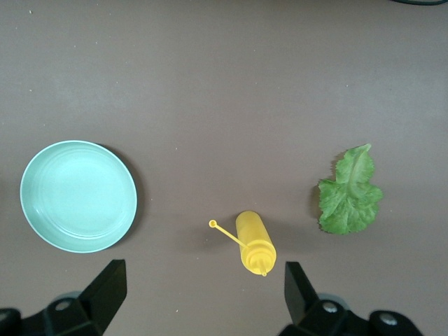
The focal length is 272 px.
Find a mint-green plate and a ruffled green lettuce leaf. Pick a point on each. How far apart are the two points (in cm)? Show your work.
Mint-green plate: pixel (76, 197), depth ≈ 48.1 cm
Ruffled green lettuce leaf: pixel (350, 193), depth ≈ 47.7 cm
Difference across the image ≈ 48.8 cm
Depth difference = 48.1 - 47.7 = 0.4 cm
Distance = √(difference across the image² + depth difference²) = √(48.8² + 0.4²) = 48.8 cm
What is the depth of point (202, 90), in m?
0.463
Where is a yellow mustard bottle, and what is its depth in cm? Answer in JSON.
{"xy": [254, 241], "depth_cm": 36.3}
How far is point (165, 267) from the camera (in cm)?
50.8
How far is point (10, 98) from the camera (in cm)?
46.1
